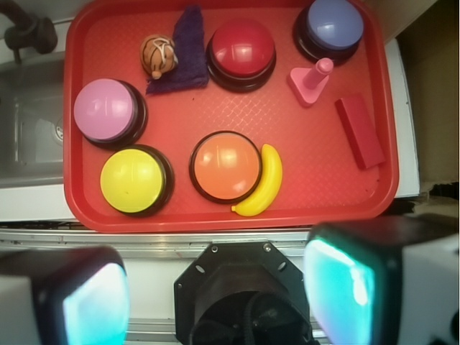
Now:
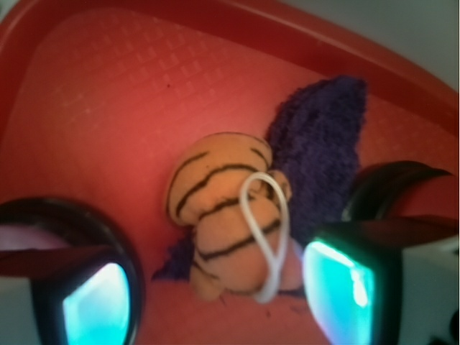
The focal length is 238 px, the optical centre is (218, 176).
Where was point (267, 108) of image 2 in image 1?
[171, 30]
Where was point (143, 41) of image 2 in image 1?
[120, 24]
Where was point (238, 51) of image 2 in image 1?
[155, 15]
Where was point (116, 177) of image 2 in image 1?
[126, 70]
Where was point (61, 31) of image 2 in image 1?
[91, 32]
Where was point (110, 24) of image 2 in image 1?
[107, 23]
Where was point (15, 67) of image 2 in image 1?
[79, 48]
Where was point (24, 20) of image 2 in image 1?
[77, 31]
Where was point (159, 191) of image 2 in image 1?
[142, 70]
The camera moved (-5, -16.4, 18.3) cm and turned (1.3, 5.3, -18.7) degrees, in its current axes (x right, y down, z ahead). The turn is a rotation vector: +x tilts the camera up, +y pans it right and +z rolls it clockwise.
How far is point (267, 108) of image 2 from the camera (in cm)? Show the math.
Same point in image 1: (171, 30)
Lens distortion: too large to triangulate
Depth ~ 11.9 cm
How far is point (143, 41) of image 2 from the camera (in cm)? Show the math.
Same point in image 1: (120, 24)
Lens distortion: too large to triangulate
Depth ~ 11.4 cm
